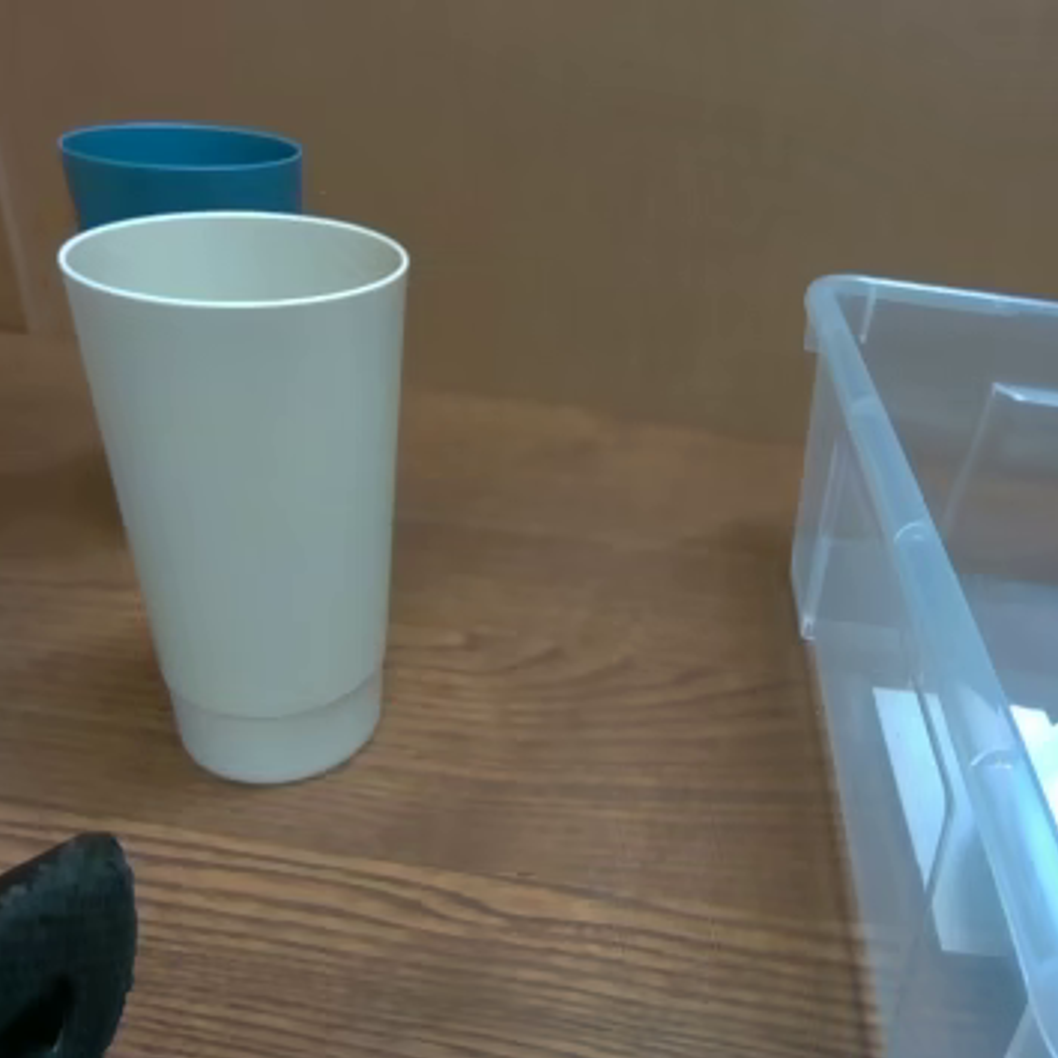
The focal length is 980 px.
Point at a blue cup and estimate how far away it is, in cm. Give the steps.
Position in the image: (124, 189)
Endpoints: (66, 179), (301, 161)
Span in the image = √((301 - 66)² + (179 - 161)²) = 236 px
Real span ≈ 8.4 cm
Distance from the camera = focal length · real span / span in the image = 980 · 8.4 / 236 = 34.9 cm
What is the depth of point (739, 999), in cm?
27.3
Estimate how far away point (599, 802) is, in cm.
33.1
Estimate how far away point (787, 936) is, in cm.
29.2
